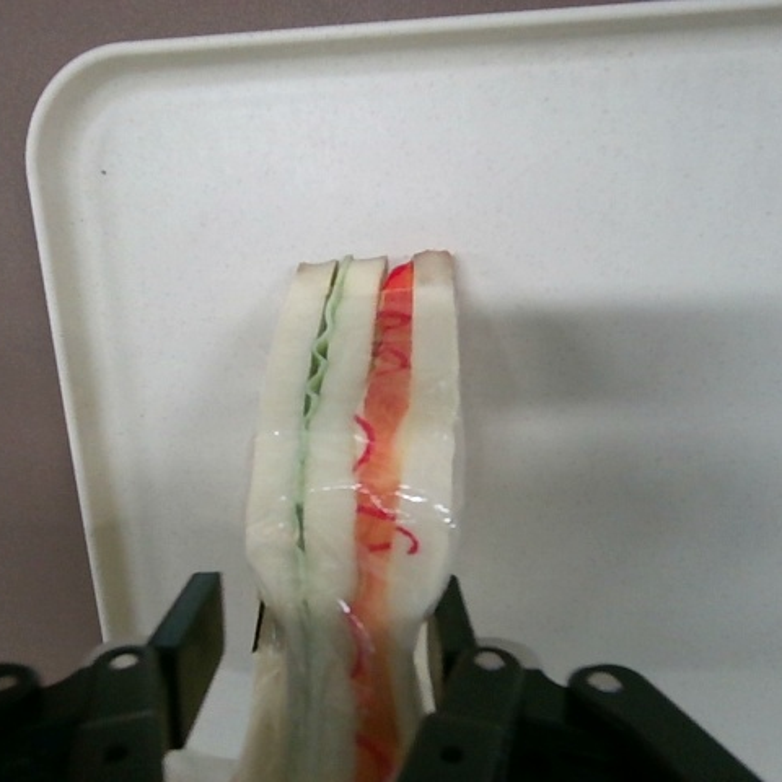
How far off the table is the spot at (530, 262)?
0.0 cm
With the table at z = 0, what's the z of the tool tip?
5.4 cm
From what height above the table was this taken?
19.7 cm
